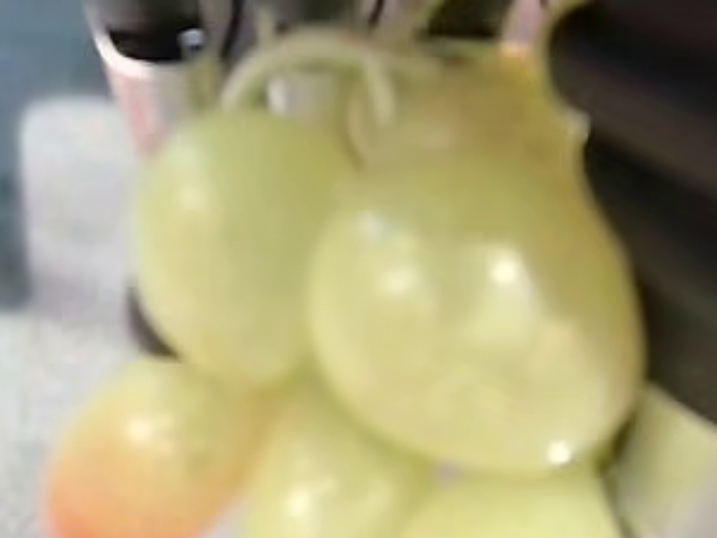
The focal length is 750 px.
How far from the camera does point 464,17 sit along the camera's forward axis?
0.293 feet

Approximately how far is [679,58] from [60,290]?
2.132 feet

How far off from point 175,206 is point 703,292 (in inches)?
2.34

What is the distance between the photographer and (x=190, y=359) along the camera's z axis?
0.099 metres

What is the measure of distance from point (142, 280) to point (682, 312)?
6.4cm

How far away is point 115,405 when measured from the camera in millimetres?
107

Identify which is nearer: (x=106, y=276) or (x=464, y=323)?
(x=464, y=323)

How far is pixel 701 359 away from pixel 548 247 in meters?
0.017

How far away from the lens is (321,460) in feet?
0.292

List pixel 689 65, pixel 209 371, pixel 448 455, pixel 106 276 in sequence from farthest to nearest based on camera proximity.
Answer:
pixel 106 276 → pixel 209 371 → pixel 448 455 → pixel 689 65

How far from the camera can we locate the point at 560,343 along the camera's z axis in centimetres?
6.6

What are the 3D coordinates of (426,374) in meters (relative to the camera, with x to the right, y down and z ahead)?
(0.007, 0.010, 0.070)

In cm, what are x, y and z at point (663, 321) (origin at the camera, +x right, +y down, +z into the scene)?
(2.8, 0.5, 6.7)

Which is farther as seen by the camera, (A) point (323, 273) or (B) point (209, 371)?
(B) point (209, 371)

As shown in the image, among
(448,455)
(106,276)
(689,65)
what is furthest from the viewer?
(106,276)

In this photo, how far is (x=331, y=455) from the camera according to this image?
0.089 metres

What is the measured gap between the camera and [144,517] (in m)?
0.101

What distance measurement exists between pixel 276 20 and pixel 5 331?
588 mm

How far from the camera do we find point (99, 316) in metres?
0.630

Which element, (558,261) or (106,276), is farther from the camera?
(106,276)

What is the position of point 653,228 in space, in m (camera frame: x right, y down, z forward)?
(0.024, -0.003, 0.060)

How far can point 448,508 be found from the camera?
0.082m

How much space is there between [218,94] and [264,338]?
1.67 inches
